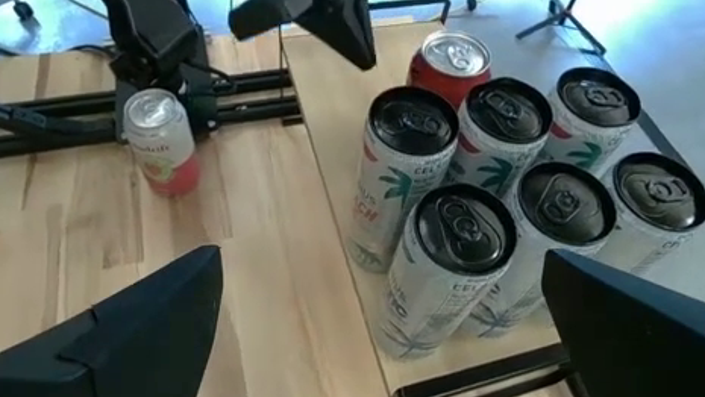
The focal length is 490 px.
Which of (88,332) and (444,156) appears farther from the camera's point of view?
(444,156)

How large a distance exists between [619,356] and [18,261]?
1.992 feet

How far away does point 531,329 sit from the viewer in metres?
0.372

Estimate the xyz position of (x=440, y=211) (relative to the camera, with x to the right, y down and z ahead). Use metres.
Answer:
(0.046, 0.006, 0.256)

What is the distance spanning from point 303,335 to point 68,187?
33.9 centimetres

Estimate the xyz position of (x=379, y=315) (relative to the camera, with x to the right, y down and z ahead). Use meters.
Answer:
(0.019, 0.082, 0.348)

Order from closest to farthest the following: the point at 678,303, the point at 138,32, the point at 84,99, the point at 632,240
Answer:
1. the point at 678,303
2. the point at 632,240
3. the point at 138,32
4. the point at 84,99

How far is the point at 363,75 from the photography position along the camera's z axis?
1.736 feet

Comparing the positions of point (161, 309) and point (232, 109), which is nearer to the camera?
point (161, 309)

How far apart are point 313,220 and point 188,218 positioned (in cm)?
14.7

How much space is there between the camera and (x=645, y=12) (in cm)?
239.3

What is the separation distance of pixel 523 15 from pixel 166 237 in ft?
7.185

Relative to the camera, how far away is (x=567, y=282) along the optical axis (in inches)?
3.87

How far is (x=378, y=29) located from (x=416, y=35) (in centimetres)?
4.6

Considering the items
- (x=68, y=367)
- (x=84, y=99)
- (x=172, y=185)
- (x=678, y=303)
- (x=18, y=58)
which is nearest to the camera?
(x=68, y=367)

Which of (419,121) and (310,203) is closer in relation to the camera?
(419,121)

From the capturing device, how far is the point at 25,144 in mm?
599

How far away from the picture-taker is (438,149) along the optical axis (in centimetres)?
28.4

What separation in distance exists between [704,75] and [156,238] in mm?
2481

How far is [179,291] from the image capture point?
0.269 ft

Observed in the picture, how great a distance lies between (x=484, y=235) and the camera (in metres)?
0.252

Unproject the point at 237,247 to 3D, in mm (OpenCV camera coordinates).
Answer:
(-132, 56, 565)

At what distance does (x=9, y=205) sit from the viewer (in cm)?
56.5
